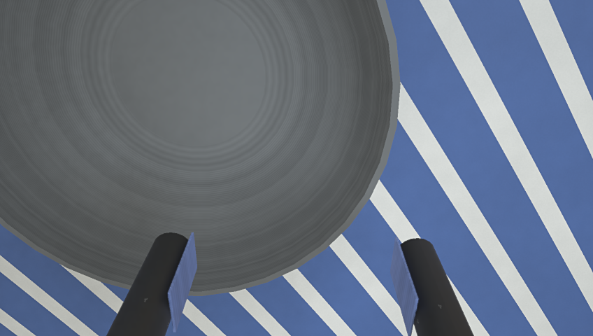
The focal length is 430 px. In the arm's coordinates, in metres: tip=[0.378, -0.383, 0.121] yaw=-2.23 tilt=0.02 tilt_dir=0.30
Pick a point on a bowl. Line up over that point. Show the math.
Bowl: at (193, 130)
Where the gripper would land: (298, 150)
Gap right in the picture ≈ -0.060 m
Gap up in the picture ≈ 0.005 m
Picture right, in the arm's axes = (cos(yaw), sin(yaw)) = (cos(-2.23), sin(-2.23)) = (-0.612, -0.790)
Picture up, in the arm's axes = (-sin(yaw), cos(yaw)) = (0.790, -0.612)
Move = gap right × picture right + gap up × picture up = -0.060 × (-0.612, -0.790) + 0.005 × (0.790, -0.612) = (0.041, 0.044) m
New position = tip + move = (0.378, -0.383) + (0.041, 0.044) = (0.419, -0.339) m
Distance to move = √(0.041² + 0.044²) = 0.060 m
Lined up before the move (within 0.02 m)? 0.060 ≥ 0.02, so no
